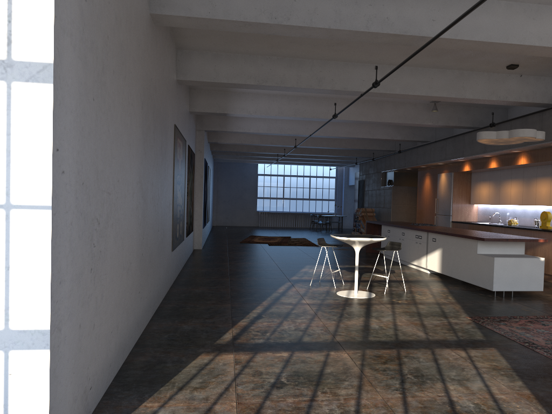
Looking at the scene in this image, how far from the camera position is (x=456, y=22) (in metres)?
4.81

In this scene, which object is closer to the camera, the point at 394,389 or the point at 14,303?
the point at 14,303

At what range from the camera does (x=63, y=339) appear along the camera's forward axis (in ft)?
8.58

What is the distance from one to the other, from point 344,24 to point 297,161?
1836 cm

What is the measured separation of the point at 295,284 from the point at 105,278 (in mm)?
5224

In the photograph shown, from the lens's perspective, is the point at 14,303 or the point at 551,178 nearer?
the point at 14,303

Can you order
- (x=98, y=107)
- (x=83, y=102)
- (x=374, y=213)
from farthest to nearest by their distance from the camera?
(x=374, y=213)
(x=98, y=107)
(x=83, y=102)

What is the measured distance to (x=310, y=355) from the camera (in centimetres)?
458

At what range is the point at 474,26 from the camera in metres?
5.73

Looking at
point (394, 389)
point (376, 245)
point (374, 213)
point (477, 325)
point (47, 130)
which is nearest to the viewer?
point (47, 130)

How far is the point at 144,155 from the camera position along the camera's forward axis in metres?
5.08

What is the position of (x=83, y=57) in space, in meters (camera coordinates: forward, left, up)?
(2.85, 1.27, 0.95)

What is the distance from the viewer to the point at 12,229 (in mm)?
2360

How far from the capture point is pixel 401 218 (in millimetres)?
17316

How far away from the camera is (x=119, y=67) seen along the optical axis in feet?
12.5

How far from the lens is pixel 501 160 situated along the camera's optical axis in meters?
11.3

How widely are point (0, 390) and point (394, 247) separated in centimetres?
663

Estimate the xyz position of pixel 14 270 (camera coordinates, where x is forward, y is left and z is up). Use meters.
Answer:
(2.37, 1.40, -0.26)

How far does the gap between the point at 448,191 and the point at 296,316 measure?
9136 mm

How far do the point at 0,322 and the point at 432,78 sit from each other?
805cm

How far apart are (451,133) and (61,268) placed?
46.2ft

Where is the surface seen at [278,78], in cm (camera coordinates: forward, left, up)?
(828, 31, 241)

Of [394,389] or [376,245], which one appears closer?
[394,389]
